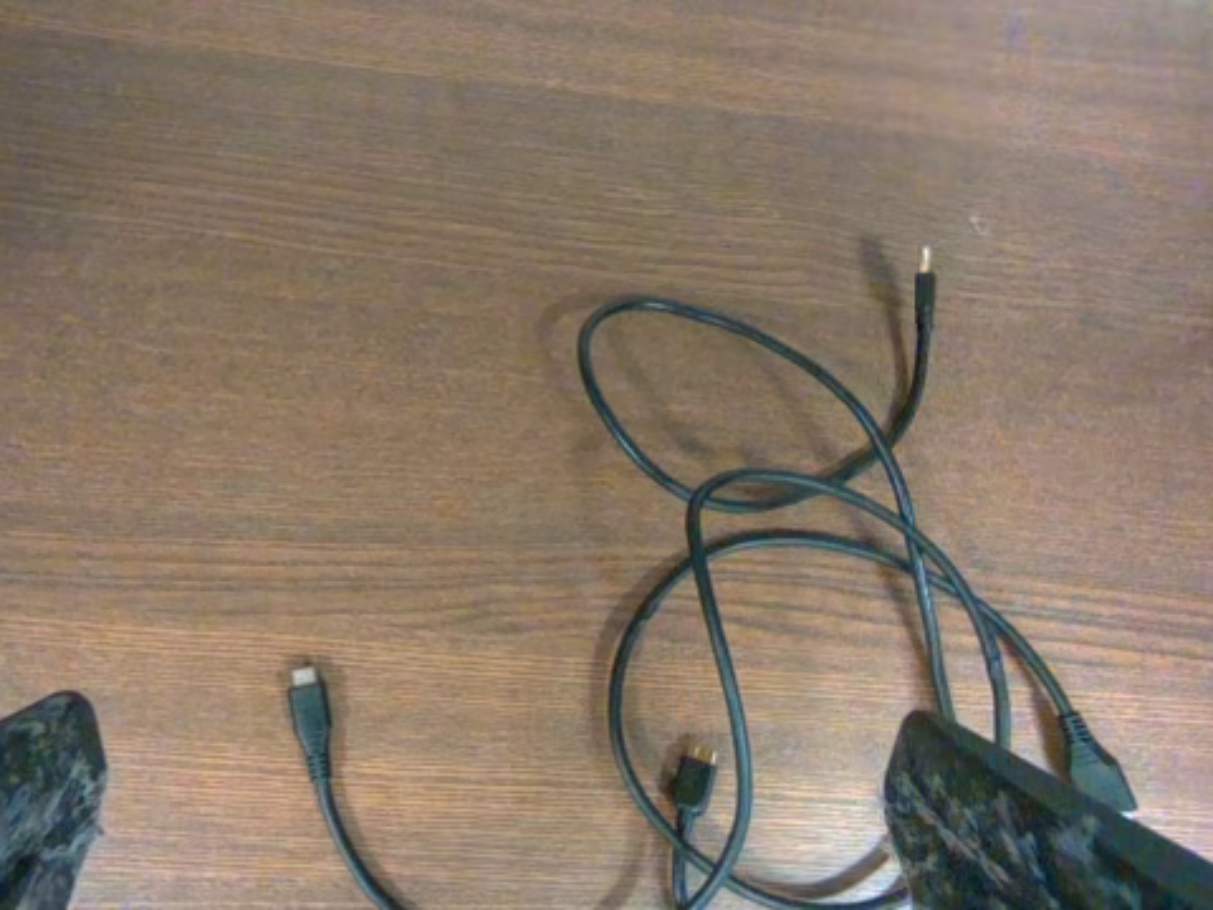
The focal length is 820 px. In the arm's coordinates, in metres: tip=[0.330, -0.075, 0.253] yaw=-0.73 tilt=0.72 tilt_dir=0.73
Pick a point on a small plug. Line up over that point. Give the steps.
Small plug: at (698, 762)
Where the gripper would land: (445, 695)
Error right in the image ~ 0.108 m
Error up in the image ~ -0.027 m
Image right, in the arm's axes = (cos(yaw), sin(yaw)) = (cos(-0.73), sin(-0.73)) = (0.745, -0.667)
Image up, in the arm's axes = (-sin(yaw), cos(yaw)) = (0.667, 0.745)
Move = error right * image right + error up * image up = 0.108 * (0.745, -0.667) + (-0.027) * (0.667, 0.745) = (0.062, -0.092) m
Goal = tip + move = (0.330, -0.075) + (0.062, -0.092) = (0.392, -0.167) m
Length of the move = sqrt(0.062**2 + (-0.092)**2) = 0.111 m
Lined up before moving (within 0.02 m)? 0.111 >= 0.02, so no
